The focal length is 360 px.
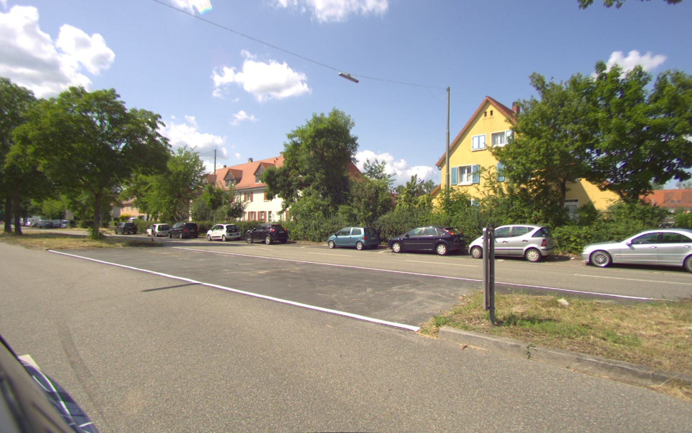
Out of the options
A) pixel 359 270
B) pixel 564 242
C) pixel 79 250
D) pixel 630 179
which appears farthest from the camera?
pixel 79 250

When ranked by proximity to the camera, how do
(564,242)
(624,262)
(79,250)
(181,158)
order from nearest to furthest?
(624,262), (564,242), (79,250), (181,158)

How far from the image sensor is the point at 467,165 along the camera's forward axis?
95.8 ft

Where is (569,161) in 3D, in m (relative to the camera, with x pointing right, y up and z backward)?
(11.45, 2.60, -17.98)

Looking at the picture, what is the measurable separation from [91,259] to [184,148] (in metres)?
36.5

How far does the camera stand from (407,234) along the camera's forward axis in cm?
1963

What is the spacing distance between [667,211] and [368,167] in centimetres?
1685

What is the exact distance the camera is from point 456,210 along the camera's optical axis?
67.7 ft

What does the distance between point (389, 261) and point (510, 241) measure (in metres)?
5.86

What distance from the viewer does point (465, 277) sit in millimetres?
9883

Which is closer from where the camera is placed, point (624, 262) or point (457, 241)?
point (624, 262)

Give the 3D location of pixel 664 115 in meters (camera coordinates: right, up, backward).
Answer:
(12.84, 3.83, -14.25)

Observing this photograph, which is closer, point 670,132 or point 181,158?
point 670,132

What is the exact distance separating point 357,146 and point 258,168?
28.8 metres

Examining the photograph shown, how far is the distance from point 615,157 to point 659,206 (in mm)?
2542

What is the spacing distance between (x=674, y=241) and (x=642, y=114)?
496cm

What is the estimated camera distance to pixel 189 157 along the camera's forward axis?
154ft

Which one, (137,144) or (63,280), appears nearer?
(63,280)

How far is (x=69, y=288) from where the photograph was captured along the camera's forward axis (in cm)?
781

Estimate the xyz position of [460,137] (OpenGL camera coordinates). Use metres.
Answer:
(9.85, 6.23, -29.64)

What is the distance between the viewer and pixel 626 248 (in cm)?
1313

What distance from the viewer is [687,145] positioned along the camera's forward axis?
1313 centimetres

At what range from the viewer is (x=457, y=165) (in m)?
29.8
